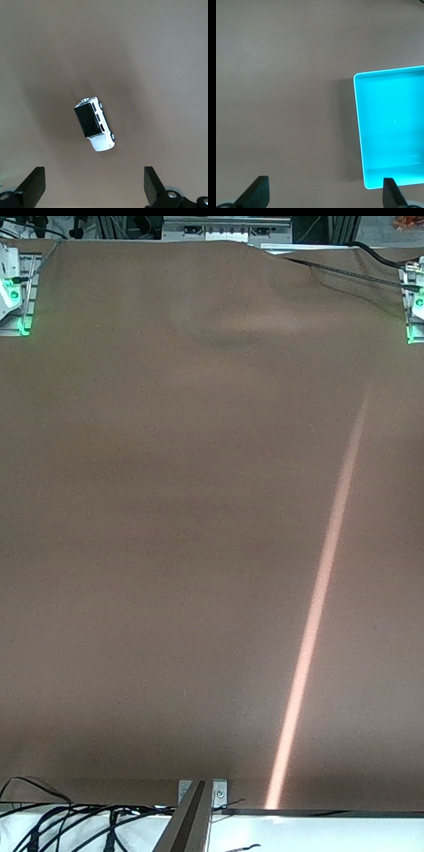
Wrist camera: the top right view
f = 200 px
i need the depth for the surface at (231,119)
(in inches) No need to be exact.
Maybe 25 in.

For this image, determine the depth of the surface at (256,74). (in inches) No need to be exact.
I'd say 24 in.

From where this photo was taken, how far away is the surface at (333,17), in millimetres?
The depth is 576 mm.

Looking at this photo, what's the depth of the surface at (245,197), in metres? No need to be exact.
Approximately 0.12 m.

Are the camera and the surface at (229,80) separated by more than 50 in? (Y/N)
N.

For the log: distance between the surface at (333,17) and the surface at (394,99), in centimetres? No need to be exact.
About 31 cm.

